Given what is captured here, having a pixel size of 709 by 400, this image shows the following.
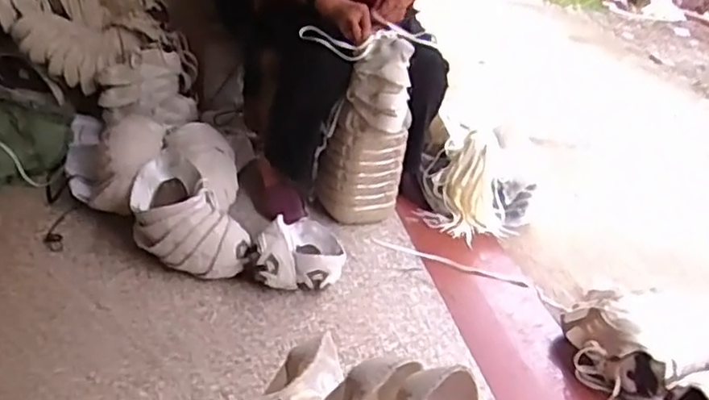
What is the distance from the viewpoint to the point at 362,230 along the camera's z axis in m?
1.568

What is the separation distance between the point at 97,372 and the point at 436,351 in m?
0.607

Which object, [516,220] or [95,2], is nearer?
[516,220]

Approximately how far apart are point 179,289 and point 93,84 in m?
0.759

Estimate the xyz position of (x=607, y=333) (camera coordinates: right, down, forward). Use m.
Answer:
(0.465, 0.245, 1.176)

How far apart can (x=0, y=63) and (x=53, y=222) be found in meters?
0.667

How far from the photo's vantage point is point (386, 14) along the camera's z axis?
1.437m

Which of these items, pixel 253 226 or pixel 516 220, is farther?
pixel 516 220

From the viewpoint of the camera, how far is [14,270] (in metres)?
1.280

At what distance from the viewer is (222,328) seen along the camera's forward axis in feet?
3.976

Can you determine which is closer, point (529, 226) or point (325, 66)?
point (325, 66)

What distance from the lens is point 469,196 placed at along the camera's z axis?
1.604 meters

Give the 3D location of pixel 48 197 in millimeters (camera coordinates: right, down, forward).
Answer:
(-730, -5, 1529)

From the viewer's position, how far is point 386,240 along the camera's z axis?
155.0 centimetres

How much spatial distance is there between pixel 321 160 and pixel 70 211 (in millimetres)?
594

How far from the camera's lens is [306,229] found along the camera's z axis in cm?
147.3

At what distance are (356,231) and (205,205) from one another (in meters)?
0.388

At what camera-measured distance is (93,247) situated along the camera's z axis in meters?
1.382

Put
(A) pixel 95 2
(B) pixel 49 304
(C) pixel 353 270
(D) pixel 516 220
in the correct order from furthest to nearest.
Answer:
(A) pixel 95 2 > (D) pixel 516 220 > (C) pixel 353 270 > (B) pixel 49 304

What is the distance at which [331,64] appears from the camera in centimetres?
144.0

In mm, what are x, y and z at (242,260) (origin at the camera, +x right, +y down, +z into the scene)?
(-230, 125, 1312)

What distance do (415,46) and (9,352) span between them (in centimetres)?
98.1

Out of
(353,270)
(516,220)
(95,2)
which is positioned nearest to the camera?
(353,270)
